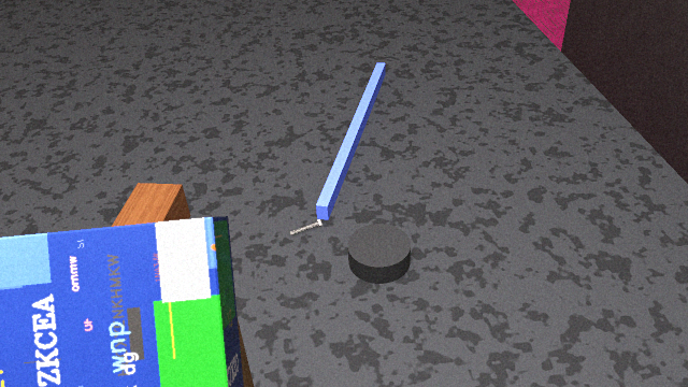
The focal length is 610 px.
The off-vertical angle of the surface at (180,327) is 40 deg.
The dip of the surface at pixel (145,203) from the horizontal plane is 0 deg.
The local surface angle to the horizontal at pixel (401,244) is 0 deg.
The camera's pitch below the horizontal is 39 deg.
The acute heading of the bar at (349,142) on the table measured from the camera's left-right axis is 76 deg.
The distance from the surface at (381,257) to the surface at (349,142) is 14.0 cm.
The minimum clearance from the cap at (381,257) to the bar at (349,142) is 3.6 cm.
